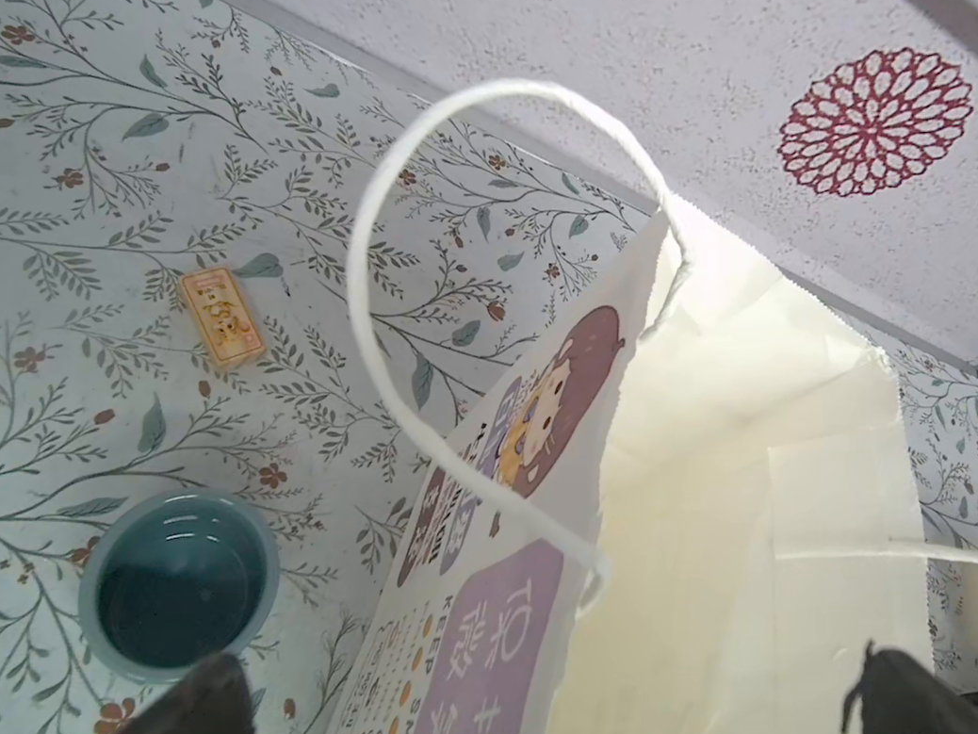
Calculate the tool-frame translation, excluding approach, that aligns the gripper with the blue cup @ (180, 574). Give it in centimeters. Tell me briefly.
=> It's 19.7 centimeters left and 16.8 centimeters down.
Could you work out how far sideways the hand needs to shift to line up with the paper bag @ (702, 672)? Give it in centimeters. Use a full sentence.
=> To line the gripper up with the paper bag @ (702, 672), it needs to move 5.7 centimeters right.
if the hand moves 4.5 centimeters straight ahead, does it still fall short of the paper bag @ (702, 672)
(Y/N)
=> Y
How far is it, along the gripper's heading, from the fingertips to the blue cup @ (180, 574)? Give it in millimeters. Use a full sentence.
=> Only counting the approach direction, the blue cup @ (180, 574) is forward of the fingertip plane by 182 millimeters.
